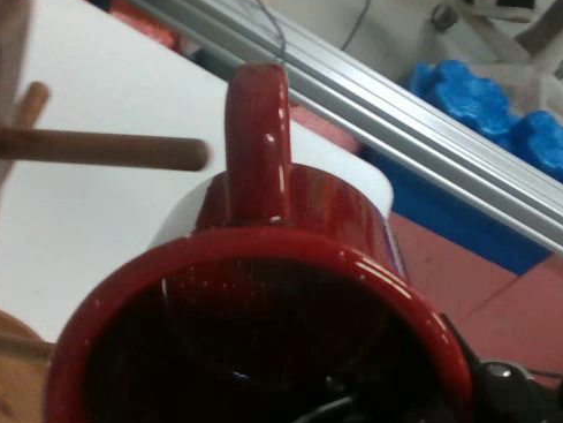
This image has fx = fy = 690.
the depth at the spot at pixel (116,93)? Tell me briefly.

Somewhere near 24.0 in.

the depth at the spot at pixel (130,34)? Tell me briefly.

Somewhere near 25.8 in.

the depth at the spot at pixel (560,262)? Tell me briefly.

Somewhere near 39.8 in.

the depth at the spot at pixel (89,265)? Tell me briefly.

Somewhere near 19.8 in.

the depth at the spot at pixel (468,28)? Tell me briefly.

Somewhere near 81.9 in.

